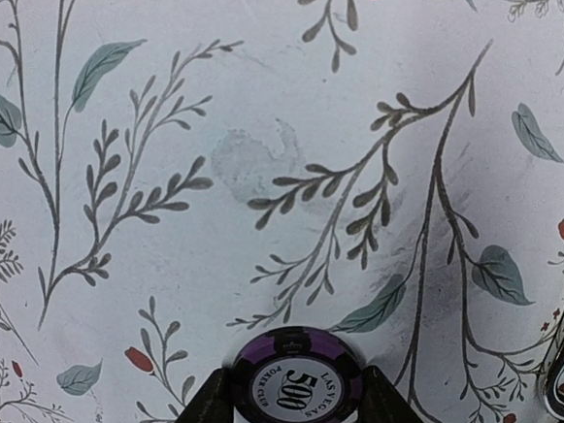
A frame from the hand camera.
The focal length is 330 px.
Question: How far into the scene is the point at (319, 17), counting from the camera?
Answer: Roughly 76 mm.

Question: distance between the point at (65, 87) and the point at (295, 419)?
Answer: Roughly 124 mm.

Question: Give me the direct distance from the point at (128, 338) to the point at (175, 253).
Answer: Roughly 35 mm.

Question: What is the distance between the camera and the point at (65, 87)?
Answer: Roughly 80 mm.

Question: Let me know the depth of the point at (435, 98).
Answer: Roughly 78 mm.

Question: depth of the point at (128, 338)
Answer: Roughly 93 mm.

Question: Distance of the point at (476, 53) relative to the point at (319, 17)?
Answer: Roughly 46 mm.

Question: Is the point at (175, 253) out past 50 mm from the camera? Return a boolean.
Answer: True

